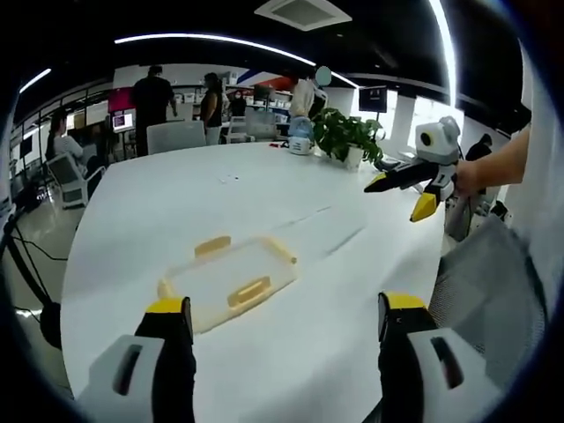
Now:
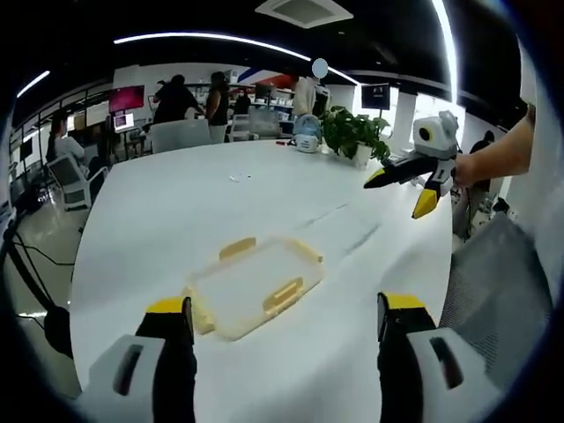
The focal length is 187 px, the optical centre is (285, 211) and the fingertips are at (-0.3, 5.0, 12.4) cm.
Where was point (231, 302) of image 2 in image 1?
[202, 297]
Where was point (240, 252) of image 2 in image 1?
[215, 250]
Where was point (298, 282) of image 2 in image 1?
[264, 281]
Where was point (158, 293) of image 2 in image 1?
[143, 285]
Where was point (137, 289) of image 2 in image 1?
[122, 281]
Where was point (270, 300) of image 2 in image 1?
[234, 297]
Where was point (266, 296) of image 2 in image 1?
[231, 293]
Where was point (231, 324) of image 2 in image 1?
[199, 318]
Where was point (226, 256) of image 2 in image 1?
[201, 254]
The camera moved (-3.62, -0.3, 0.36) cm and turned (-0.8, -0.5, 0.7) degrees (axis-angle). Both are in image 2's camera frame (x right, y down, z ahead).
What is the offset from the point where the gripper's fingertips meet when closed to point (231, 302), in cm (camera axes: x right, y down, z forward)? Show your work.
In image 1: (202, 297)
Lens distortion: too large to triangulate
Depth by eye ~ 20.3 cm
Right of the camera ~ -6.7 cm
Down from the camera ~ 11.2 cm
Offset = (right, down, depth) - fingertips = (-6.7, 11.2, 20.3) - (-0.3, 5.0, 12.4) = (-6.4, 6.2, 7.9) cm
Is that point where the fingertips would close? no
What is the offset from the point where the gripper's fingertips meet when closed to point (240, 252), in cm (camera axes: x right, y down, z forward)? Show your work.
In image 1: (215, 250)
Lens distortion: too large to triangulate
Depth by eye ~ 25.9 cm
Right of the camera ~ -6.6 cm
Down from the camera ~ 5.9 cm
Offset = (right, down, depth) - fingertips = (-6.6, 5.9, 25.9) - (-0.3, 5.0, 12.4) = (-6.3, 0.9, 13.5) cm
Is that point where the fingertips would close? no
